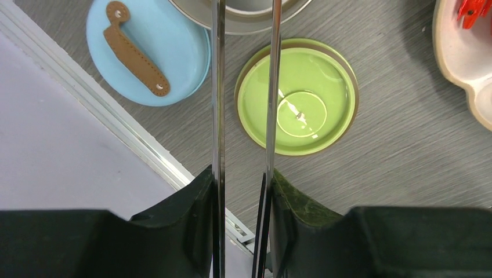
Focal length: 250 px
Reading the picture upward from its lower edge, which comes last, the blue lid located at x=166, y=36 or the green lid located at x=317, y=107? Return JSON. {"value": "the blue lid"}
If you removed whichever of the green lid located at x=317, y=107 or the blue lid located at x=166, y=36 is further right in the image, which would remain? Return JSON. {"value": "the blue lid"}
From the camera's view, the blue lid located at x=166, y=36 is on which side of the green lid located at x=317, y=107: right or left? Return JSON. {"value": "left"}
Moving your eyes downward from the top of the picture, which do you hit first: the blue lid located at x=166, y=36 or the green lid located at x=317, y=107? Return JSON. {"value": "the blue lid"}
